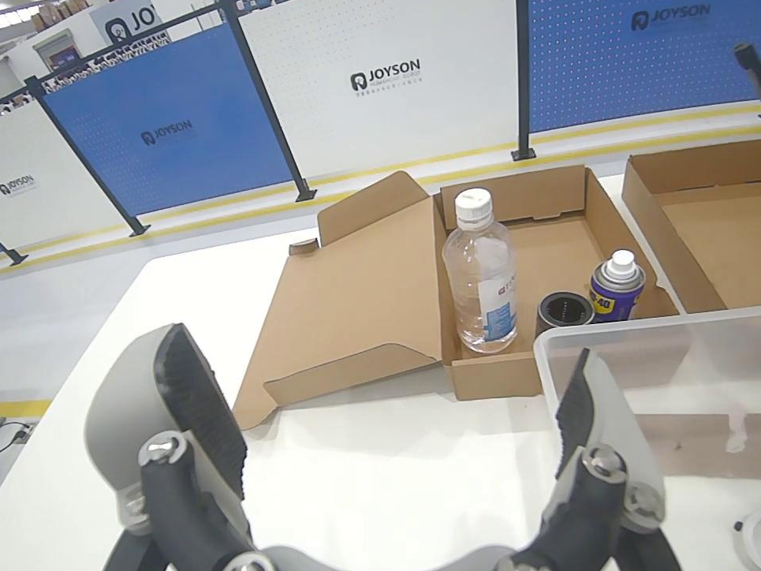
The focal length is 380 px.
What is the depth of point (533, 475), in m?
0.335
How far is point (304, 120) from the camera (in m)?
2.361
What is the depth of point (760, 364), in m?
0.323
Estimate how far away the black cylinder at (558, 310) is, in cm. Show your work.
Actual size ≈ 5.3 cm
Endpoints: (537, 315), (591, 303)
Apparent size = sqrt((591 - 537)^2 + (315 - 303)^2) = 55 px
Distance = focal length * actual size / apparent size = 380 * 5.3 / 55 = 36.6 cm
